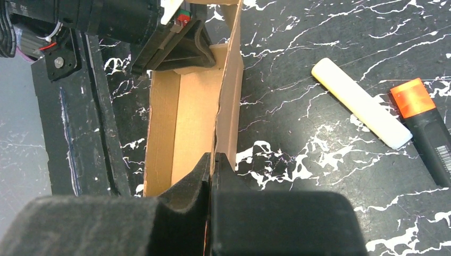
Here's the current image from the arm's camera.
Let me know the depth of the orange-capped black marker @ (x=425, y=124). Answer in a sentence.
The orange-capped black marker @ (x=425, y=124) sits 0.218 m from the camera.
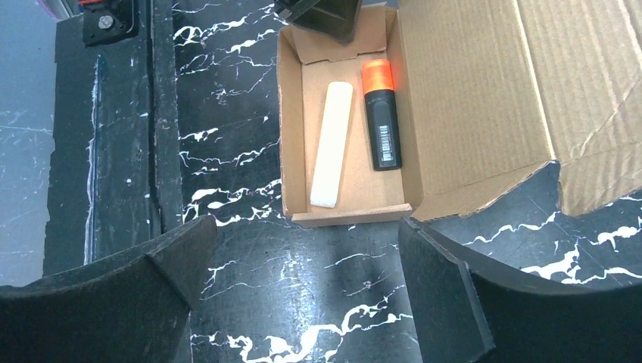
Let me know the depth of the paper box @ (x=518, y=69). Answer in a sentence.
The paper box @ (x=518, y=69) sits 0.165 m from the camera.
